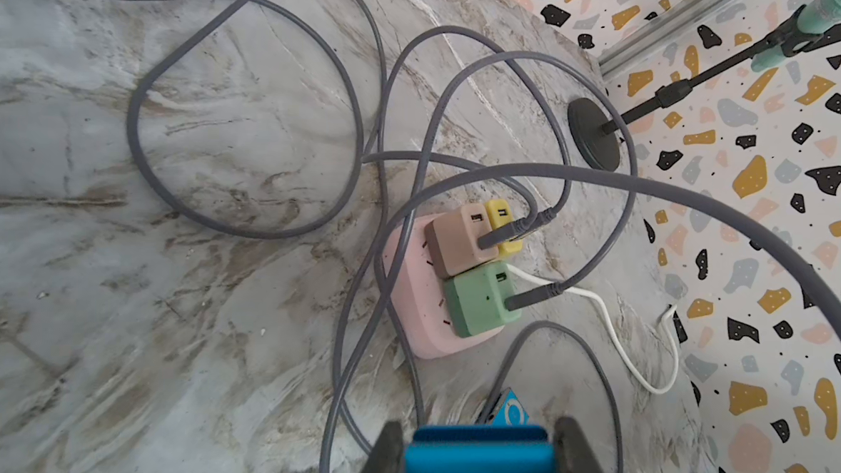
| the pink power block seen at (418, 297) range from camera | 337 millimetres |
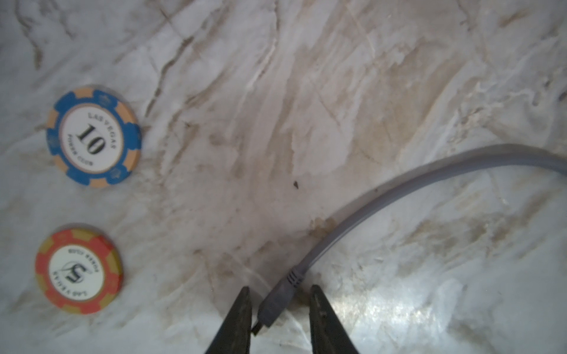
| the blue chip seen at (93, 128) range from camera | 88 millimetres |
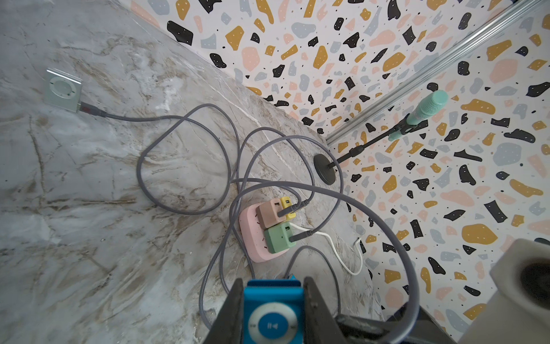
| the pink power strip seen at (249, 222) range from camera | 337 millimetres |
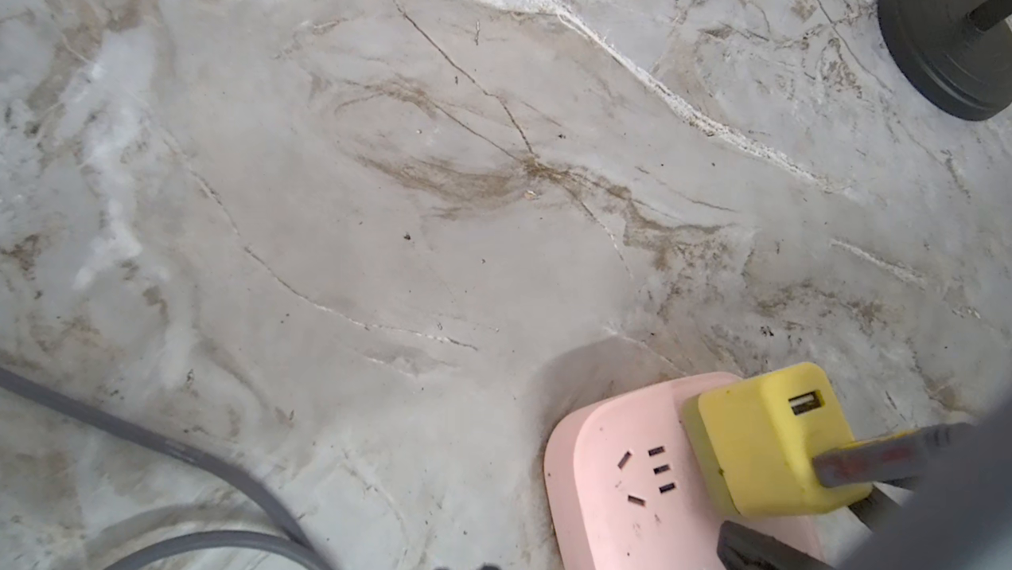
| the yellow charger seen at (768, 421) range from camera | 164 millimetres |
